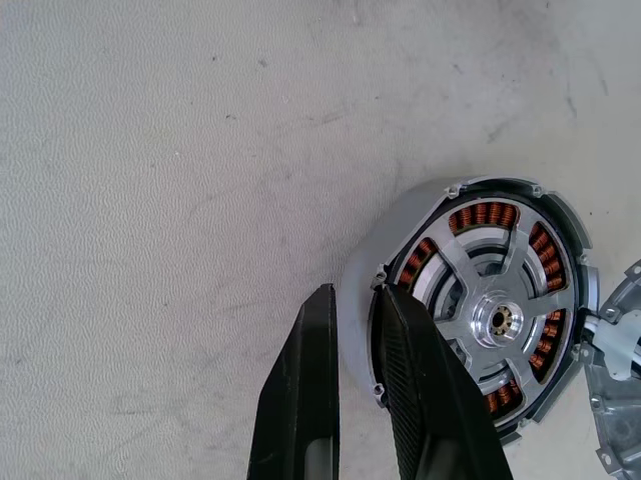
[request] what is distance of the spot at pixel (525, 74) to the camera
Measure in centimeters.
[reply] 15.4 centimeters.
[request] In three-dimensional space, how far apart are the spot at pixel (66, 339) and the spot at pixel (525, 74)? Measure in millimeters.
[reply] Straight line: 184 millimeters.
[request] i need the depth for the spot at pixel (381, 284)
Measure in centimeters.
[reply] Approximately 10.3 centimeters.
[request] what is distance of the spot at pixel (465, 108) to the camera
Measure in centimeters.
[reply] Depth: 14.6 centimeters.
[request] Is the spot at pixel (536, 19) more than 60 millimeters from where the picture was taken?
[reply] Yes.
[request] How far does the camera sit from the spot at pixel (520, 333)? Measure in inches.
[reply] Somewhere near 5.1 inches.
